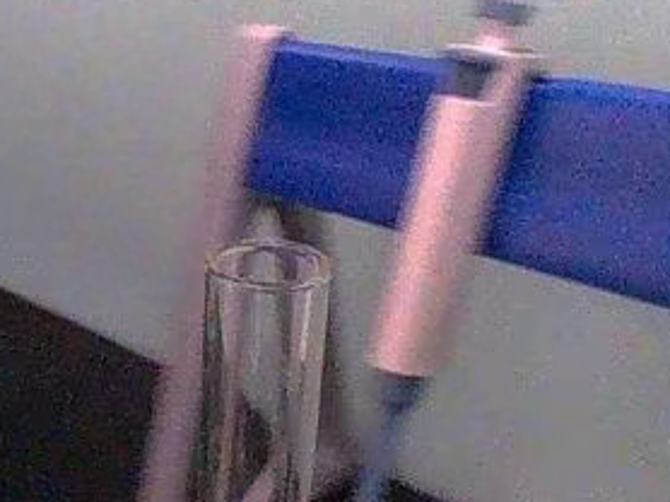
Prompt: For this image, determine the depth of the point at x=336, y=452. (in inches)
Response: about 22.1 in

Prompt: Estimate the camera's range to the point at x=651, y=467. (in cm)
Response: about 48.1 cm

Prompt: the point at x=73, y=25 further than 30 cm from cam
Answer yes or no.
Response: yes

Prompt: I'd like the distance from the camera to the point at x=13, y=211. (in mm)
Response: about 784 mm

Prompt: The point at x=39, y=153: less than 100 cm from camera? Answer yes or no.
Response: yes

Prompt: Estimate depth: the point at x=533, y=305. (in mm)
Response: about 499 mm

